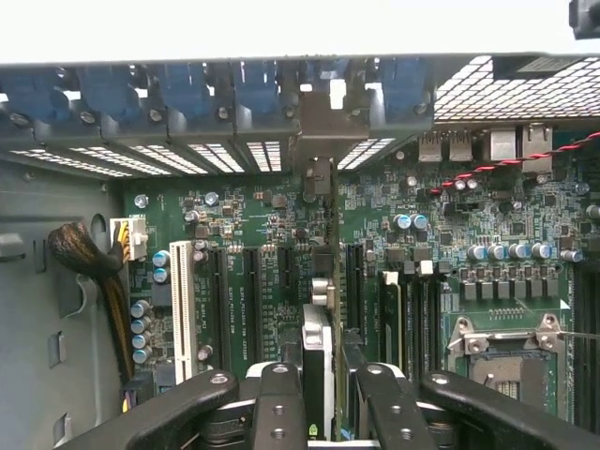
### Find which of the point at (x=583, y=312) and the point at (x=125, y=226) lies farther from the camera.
the point at (x=583, y=312)

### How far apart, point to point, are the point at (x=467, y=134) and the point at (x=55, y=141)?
approximately 19.8cm

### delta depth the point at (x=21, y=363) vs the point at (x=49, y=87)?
approximately 4.4cm

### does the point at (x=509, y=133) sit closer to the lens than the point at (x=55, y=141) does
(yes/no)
no

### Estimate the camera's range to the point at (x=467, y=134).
approximately 20.9cm

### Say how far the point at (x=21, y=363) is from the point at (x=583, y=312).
approximately 30.2cm

